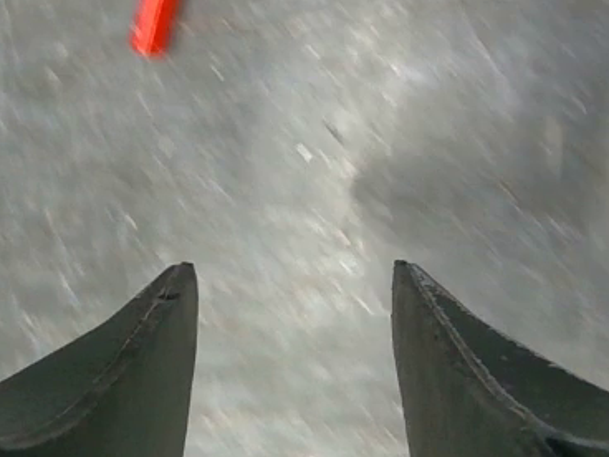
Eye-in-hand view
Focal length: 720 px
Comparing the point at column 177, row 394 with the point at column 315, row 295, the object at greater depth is the point at column 315, row 295.
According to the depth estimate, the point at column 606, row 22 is 6.4 in from the camera.
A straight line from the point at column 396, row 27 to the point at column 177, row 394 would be 4.3 in long.
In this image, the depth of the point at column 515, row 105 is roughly 6.9 in.
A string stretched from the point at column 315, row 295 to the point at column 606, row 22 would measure 4.1 in.
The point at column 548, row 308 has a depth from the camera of 7.2 in.
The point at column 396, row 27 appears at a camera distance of 7.1 in.
